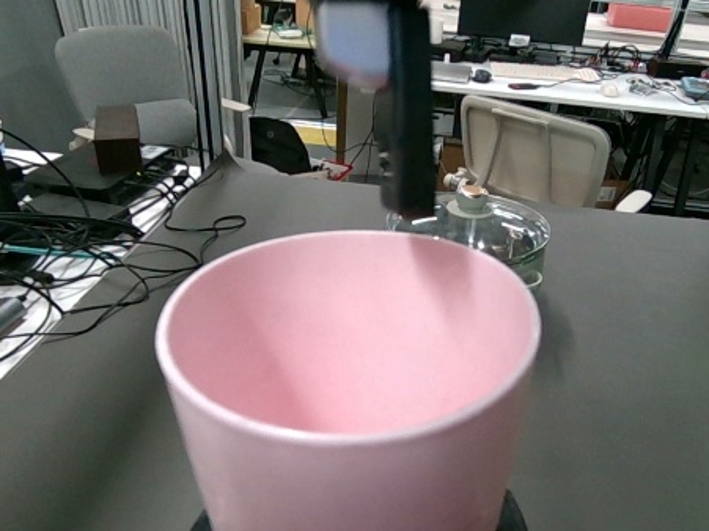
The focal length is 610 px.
Looking at the spot at (x=422, y=11) and the spot at (x=590, y=200), what sits nearer the lens is the spot at (x=422, y=11).
From the viewpoint of this photo, the spot at (x=604, y=84) is 2.4m away.
In camera coordinates, the spot at (x=464, y=112) has a depth of 1.7m.
The spot at (x=194, y=187) appears at a camera distance of 1.3m.
The estimated depth of the spot at (x=150, y=203) from the camera is 1.2m.
Measured point to point, the spot at (x=464, y=112) and the spot at (x=590, y=200) are 0.4m apart.
